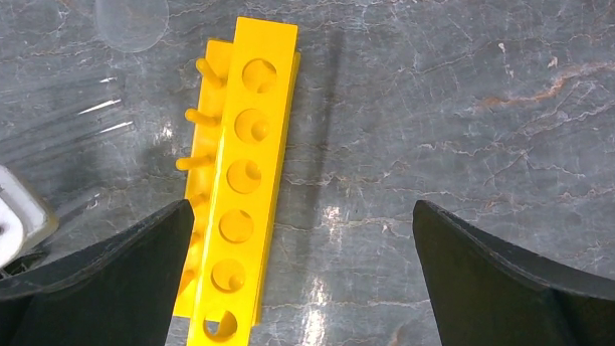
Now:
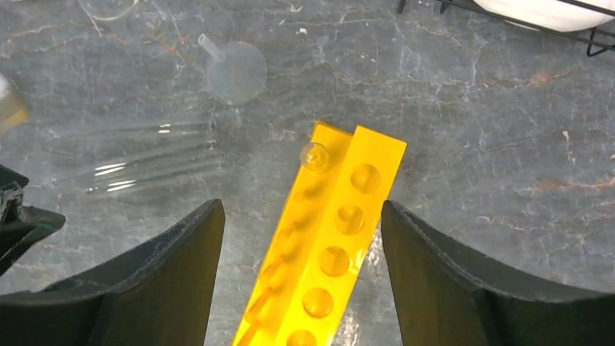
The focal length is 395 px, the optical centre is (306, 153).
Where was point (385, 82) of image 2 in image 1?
[305, 9]
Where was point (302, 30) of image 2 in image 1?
out of view
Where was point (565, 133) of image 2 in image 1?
[501, 45]
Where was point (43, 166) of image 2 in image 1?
out of view
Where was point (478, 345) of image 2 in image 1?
on the gripper
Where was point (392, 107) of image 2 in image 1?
[316, 35]
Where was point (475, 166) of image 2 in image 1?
[412, 91]
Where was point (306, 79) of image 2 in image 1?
[216, 14]
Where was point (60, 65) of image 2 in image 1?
out of view
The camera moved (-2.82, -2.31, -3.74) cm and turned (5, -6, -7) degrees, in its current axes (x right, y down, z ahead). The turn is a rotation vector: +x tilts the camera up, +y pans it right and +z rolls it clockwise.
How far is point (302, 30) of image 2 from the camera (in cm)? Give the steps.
Match in image 1: out of view, so can't triangulate
Depth by eye ≈ 38.9 cm
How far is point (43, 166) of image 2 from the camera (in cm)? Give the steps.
Match in image 1: out of view, so can't triangulate
Depth by eye ≈ 40.0 cm
